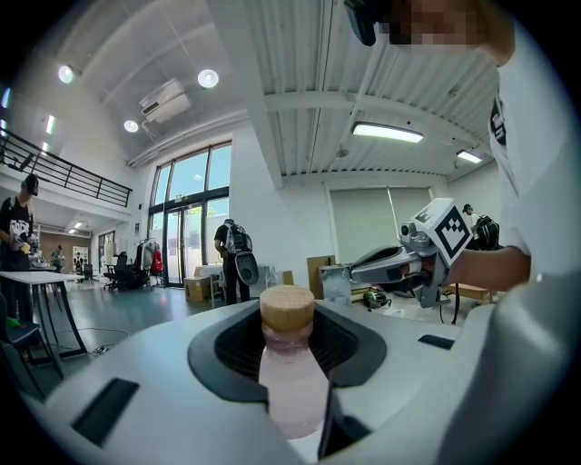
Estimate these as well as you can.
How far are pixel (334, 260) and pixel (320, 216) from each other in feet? 3.3 ft.
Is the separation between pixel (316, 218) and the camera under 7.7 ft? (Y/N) N.
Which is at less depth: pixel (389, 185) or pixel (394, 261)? Pixel (394, 261).
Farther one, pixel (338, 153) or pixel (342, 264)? Pixel (342, 264).
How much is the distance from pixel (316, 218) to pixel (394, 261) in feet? 9.4 ft.
